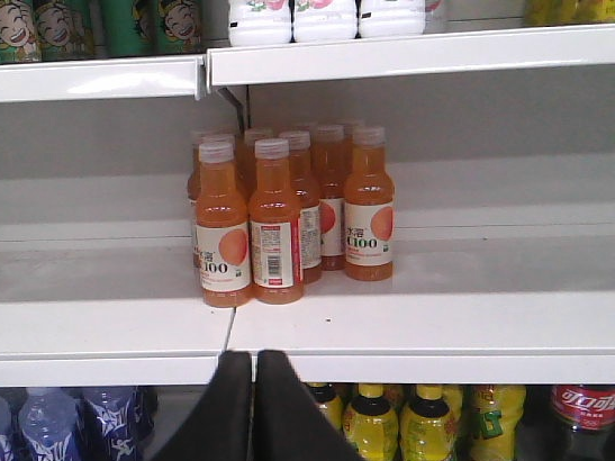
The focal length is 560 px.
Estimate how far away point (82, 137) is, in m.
0.867
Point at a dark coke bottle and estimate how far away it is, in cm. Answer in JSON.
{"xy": [581, 409], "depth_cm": 71.3}
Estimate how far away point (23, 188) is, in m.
0.903
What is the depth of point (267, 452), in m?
0.085
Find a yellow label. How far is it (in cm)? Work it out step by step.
Location: (426, 437)
Endpoints: (403, 457), (449, 460)
Size in pixels = sqrt((449 - 403)^2 + (460 - 457)^2) = 46 px
Actual size: about 5.4 cm
Depth = focal length * actual size / size in pixels = 560 * 5.4 / 46 = 65.7 cm
